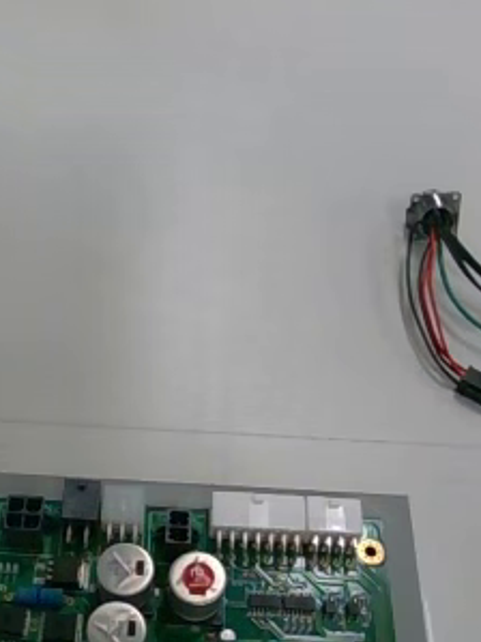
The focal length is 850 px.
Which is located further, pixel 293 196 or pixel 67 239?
pixel 293 196

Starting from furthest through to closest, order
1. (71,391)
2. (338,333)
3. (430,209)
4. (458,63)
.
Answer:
(458,63) → (430,209) → (338,333) → (71,391)

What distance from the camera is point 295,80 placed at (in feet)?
2.393

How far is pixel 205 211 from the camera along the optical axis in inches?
23.87

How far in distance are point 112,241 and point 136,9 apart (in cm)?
30.5

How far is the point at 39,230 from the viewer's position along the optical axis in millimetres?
575

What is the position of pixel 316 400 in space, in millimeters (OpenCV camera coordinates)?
(43, 47, 499)

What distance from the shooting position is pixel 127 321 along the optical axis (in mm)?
527

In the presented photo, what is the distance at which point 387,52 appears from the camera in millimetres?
772

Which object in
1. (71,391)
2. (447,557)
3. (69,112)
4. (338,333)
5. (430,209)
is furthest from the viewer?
(69,112)

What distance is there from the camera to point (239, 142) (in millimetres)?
665

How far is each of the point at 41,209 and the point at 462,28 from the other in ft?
1.417

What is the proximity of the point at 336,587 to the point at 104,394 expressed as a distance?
0.804 ft

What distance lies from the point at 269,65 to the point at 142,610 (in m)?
0.575

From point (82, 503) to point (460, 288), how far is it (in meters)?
0.373

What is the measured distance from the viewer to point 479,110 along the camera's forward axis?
2.382ft

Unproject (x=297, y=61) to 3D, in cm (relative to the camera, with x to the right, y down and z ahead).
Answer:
(4.4, -21.3, 75.0)

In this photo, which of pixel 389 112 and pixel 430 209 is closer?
pixel 430 209

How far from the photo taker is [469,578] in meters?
0.430

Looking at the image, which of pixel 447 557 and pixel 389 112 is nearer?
pixel 447 557

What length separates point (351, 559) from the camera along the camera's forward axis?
277 millimetres

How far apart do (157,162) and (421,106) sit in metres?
0.224

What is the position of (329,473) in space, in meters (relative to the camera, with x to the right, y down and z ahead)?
(0.048, 0.084, 0.464)
